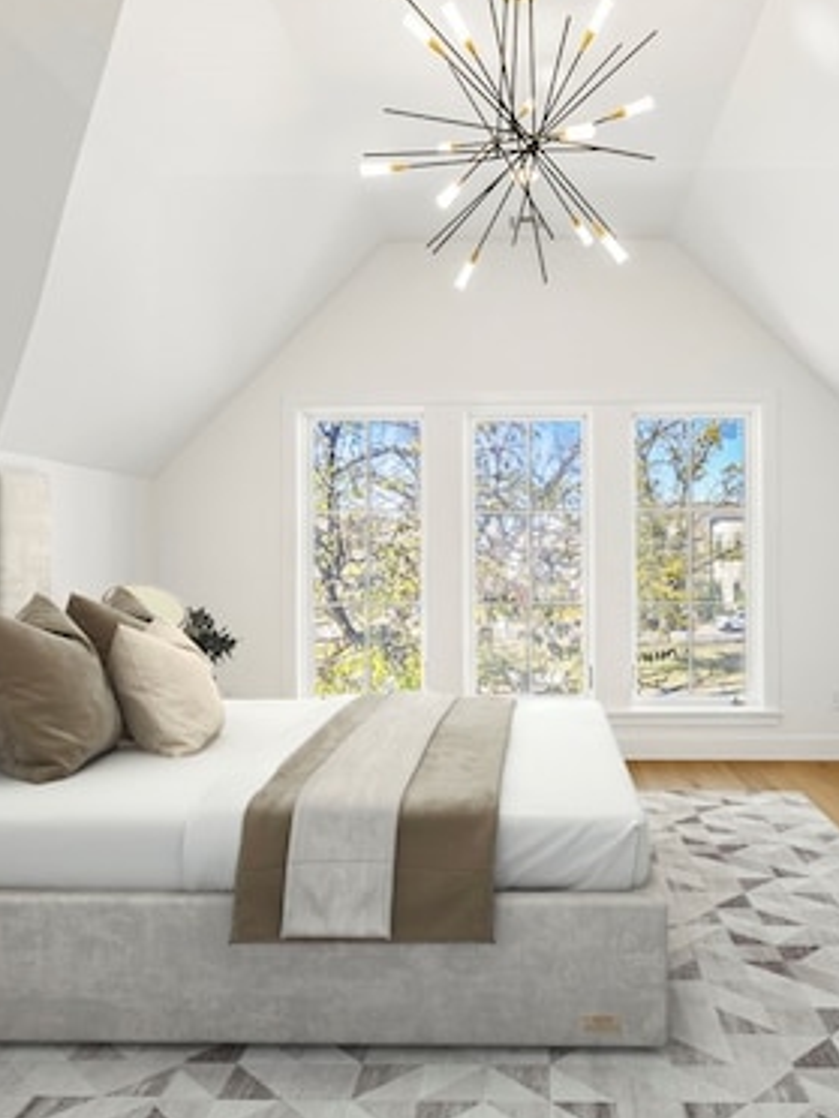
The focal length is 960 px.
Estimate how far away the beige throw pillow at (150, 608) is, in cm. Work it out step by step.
Edge pixels: (107, 590), (187, 617)
Physical size ≈ 36.0 cm
Apparent size = √((187 - 107)² + (617 - 590)²) = 84 px
Distance from the camera = focal length × physical size / apparent size = 960 × 36.0 / 84 = 411.4 cm
